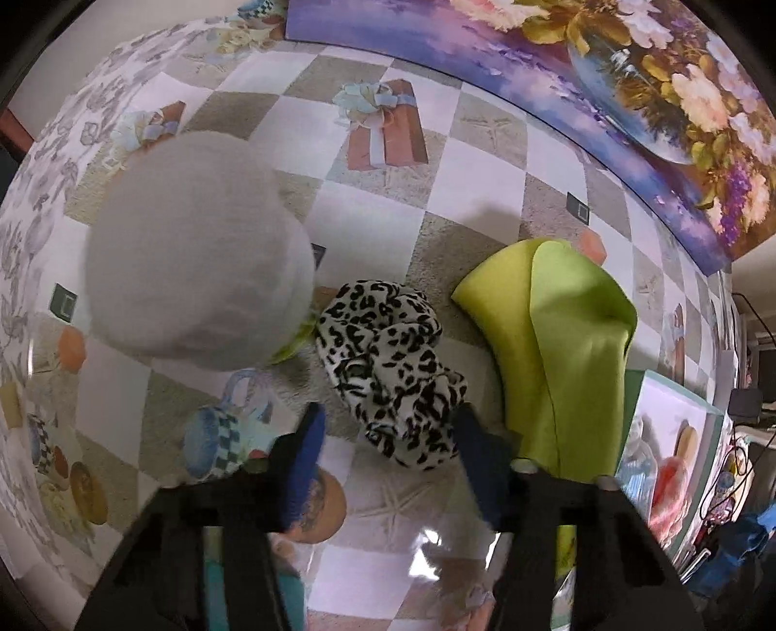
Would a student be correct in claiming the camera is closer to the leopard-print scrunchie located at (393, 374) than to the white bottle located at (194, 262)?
no
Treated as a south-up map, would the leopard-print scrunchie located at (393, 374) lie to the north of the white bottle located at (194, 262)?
yes
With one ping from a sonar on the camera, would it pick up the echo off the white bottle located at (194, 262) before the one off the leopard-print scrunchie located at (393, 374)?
yes
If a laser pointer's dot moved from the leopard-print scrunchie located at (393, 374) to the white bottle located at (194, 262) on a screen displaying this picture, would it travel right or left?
left
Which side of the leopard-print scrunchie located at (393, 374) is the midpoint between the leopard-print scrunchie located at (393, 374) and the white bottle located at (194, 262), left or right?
left
